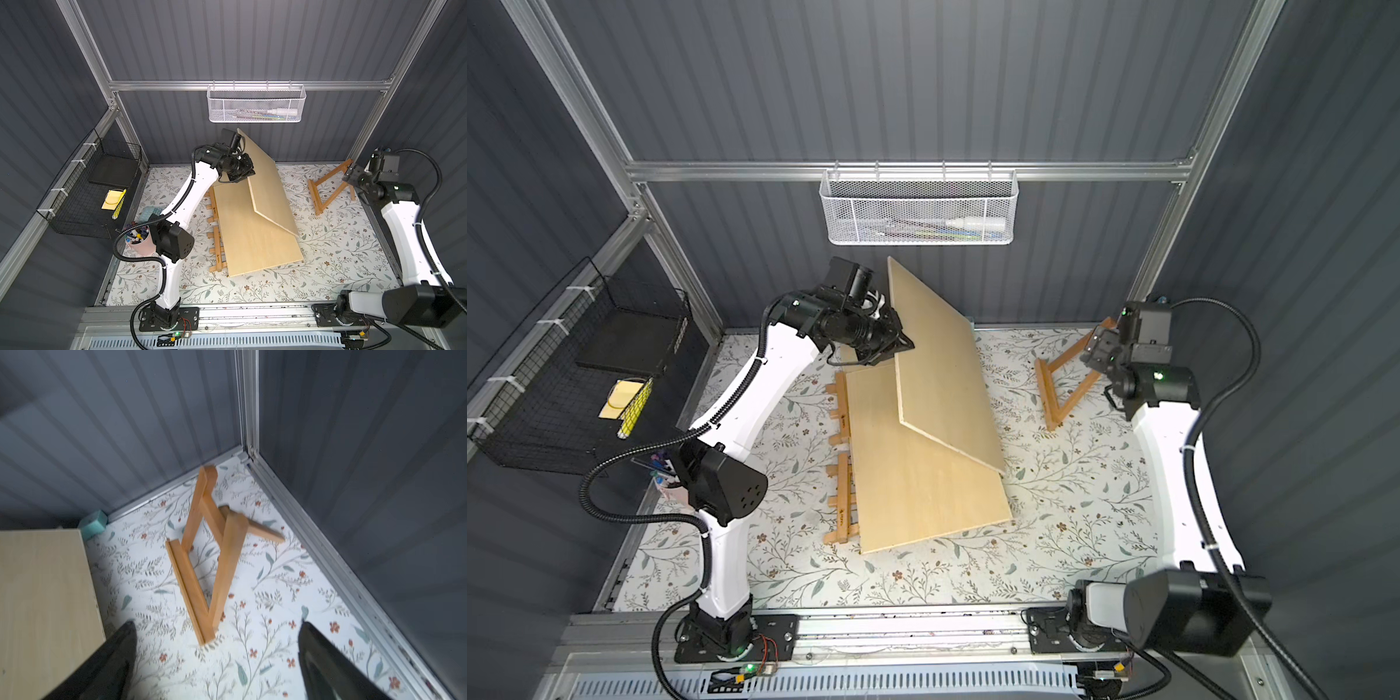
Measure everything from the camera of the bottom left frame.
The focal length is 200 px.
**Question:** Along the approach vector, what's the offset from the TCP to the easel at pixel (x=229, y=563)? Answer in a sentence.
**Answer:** The approach-axis offset between the TCP and the easel at pixel (x=229, y=563) is 0.117 m.

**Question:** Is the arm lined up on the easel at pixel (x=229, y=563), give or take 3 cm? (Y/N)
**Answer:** N.

